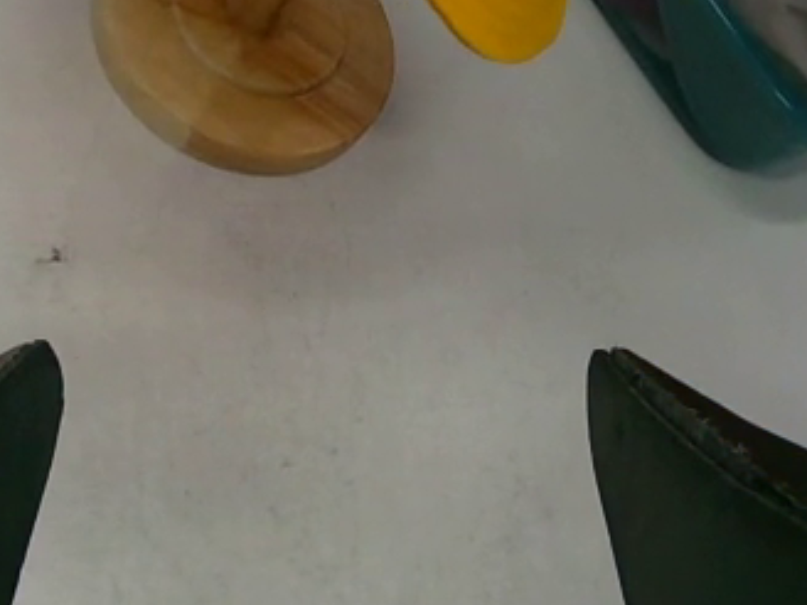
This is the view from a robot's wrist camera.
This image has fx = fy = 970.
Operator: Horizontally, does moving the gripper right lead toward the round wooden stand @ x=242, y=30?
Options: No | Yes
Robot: No
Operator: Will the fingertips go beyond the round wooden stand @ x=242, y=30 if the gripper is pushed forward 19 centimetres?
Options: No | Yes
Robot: No
